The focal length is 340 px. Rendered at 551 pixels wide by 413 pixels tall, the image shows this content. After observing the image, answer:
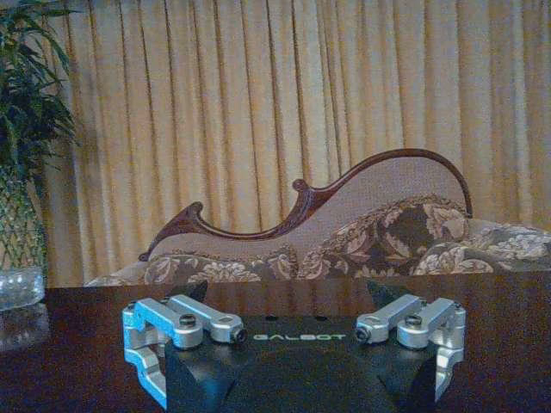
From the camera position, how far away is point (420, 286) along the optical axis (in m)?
0.479

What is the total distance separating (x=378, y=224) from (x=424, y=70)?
49.91 inches

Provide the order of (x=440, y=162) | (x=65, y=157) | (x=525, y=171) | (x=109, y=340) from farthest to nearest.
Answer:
(x=65, y=157), (x=525, y=171), (x=440, y=162), (x=109, y=340)

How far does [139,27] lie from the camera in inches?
90.10

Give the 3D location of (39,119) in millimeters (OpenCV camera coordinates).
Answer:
(-1283, -494, 1835)

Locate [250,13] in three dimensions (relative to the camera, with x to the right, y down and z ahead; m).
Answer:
(-0.145, -1.277, 2.183)

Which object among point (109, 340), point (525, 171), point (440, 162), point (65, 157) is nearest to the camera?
point (109, 340)

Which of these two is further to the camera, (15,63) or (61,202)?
(61,202)

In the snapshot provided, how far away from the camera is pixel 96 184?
241.5 centimetres

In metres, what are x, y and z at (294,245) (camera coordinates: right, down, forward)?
(0.111, 0.181, 1.661)

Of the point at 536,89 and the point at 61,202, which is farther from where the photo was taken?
the point at 61,202

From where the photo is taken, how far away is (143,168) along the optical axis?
2.380 metres

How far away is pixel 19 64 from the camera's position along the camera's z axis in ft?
5.895

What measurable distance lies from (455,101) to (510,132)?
0.390 meters

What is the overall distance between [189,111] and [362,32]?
1236 millimetres

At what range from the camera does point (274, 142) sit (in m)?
2.226

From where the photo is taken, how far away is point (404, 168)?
5.294 feet

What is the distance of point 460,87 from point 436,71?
171 mm

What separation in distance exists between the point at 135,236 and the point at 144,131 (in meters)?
0.755

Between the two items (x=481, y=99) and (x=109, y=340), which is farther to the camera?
(x=481, y=99)

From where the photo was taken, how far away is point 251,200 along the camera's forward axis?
7.476 ft

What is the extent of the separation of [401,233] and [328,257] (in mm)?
314

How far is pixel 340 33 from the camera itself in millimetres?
2136
